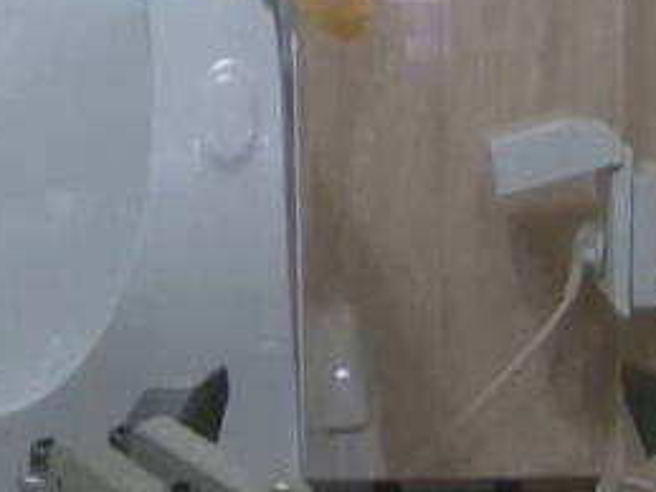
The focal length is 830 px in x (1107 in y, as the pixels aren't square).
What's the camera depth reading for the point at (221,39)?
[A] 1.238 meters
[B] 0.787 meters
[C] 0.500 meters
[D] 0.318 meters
C
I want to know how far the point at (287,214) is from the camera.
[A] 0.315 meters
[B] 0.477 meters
B
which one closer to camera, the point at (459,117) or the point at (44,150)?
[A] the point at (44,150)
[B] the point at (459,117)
A
